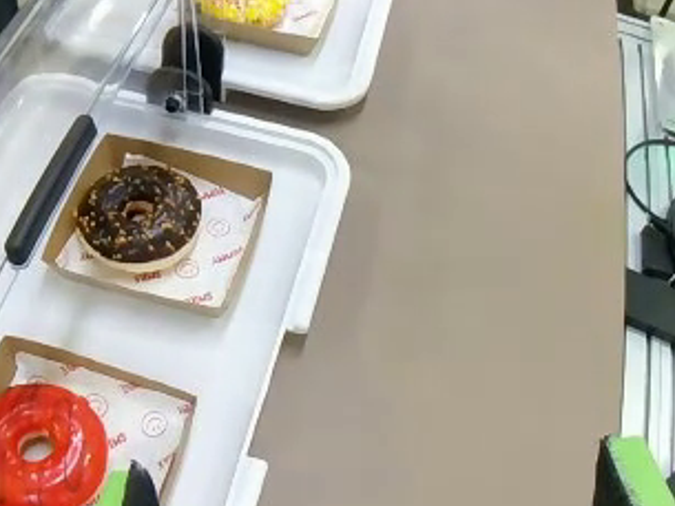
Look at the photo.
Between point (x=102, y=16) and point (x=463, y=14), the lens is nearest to point (x=102, y=16).
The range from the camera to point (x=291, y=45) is 72.8 cm.
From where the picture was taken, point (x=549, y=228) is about 67.0 cm away.
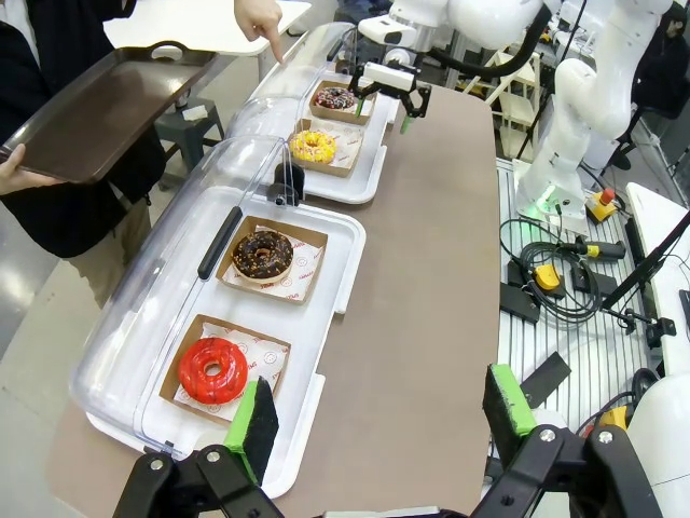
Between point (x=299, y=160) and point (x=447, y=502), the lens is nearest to point (x=447, y=502).
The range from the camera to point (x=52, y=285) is 150.0 cm.
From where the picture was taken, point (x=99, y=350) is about 34.8 cm away.
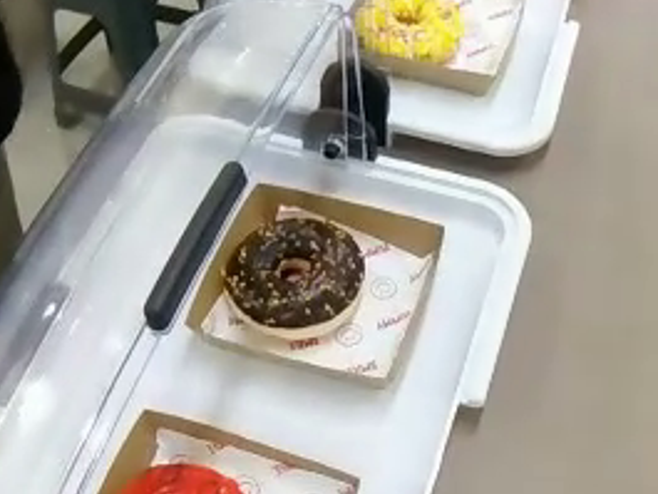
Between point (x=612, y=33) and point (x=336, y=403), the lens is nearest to point (x=336, y=403).
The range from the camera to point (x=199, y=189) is 44.8 cm.
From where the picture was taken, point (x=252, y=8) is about 56.0 cm away.
